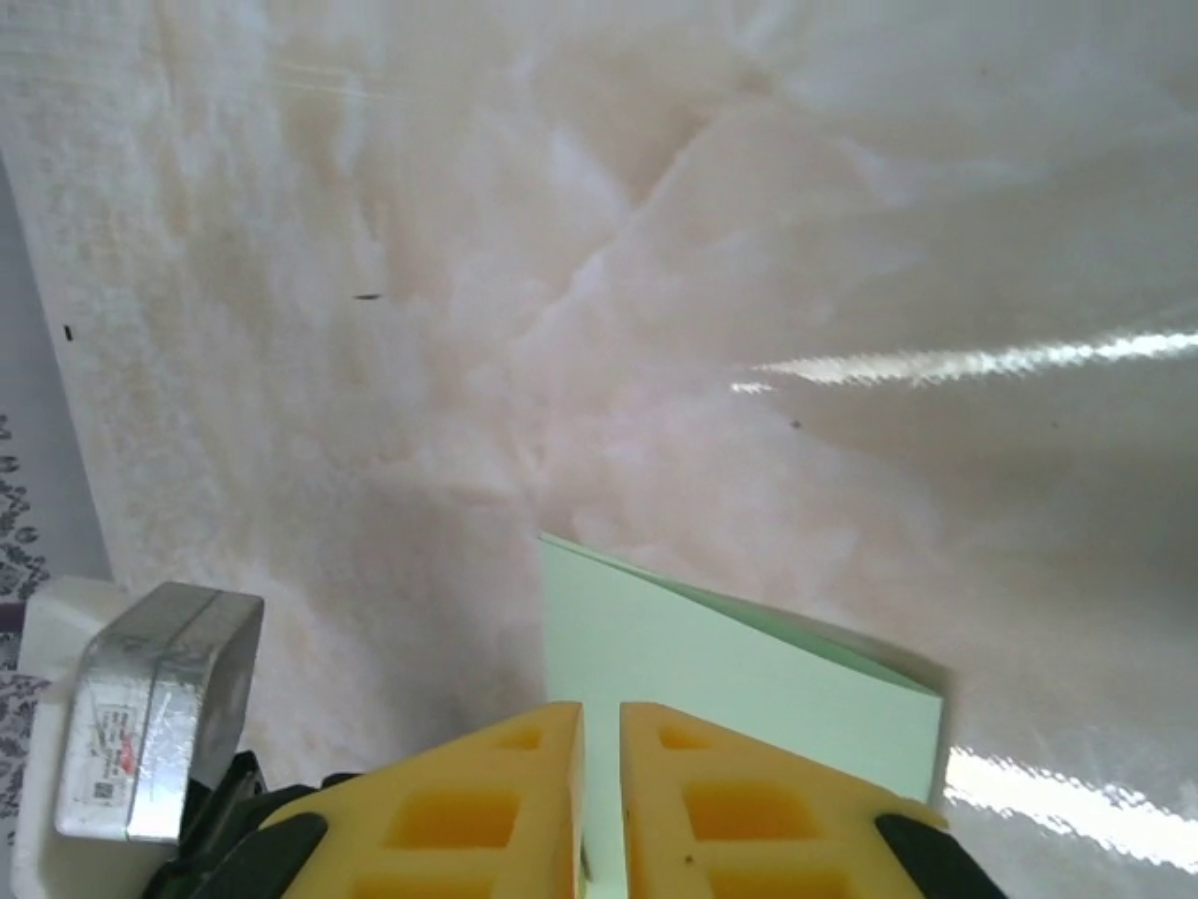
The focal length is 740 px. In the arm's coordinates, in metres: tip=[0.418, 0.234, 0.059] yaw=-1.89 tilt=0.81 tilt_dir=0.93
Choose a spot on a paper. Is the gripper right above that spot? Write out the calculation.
Paper: pixel (749, 684)
Spot straight below the gripper: (790, 624)
Error right in the image ~ -0.008 m
Error up in the image ~ -0.014 m
Image right, in the arm's axes = (cos(yaw), sin(yaw)) = (cos(-1.89), sin(-1.89)) = (-0.314, -0.949)
Image up, in the arm's axes = (-sin(yaw), cos(yaw)) = (0.949, -0.314)
Move = error right * image right + error up * image up = -0.008 * (-0.314, -0.949) + (-0.014) * (0.949, -0.314) = (-0.011, 0.012) m
Target = tip + move = (0.418, 0.234) + (-0.011, 0.012) = (0.407, 0.246) m
Length of the move = sqrt((-0.011)**2 + 0.012**2) = 0.016 m
Lined up (within 0.02 m)? 0.016 < 0.02, so yes
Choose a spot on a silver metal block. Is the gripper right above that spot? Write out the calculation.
Silver metal block: pixel (148, 722)
Spot straight below the gripper: (790, 624)
Error right in the image ~ -0.081 m
Error up in the image ~ -0.019 m
Image right, in the arm's axes = (cos(yaw), sin(yaw)) = (cos(-1.89), sin(-1.89)) = (-0.314, -0.949)
Image up, in the arm's axes = (-sin(yaw), cos(yaw)) = (0.949, -0.314)
Move = error right * image right + error up * image up = -0.081 * (-0.314, -0.949) + (-0.019) * (0.949, -0.314) = (0.007, 0.083) m
Target = tip + move = (0.418, 0.234) + (0.007, 0.083) = (0.425, 0.317) m
Length of the move = sqrt(0.007**2 + 0.083**2) = 0.083 m
Lined up (within 0.02 m)? 0.083 >= 0.02, so no
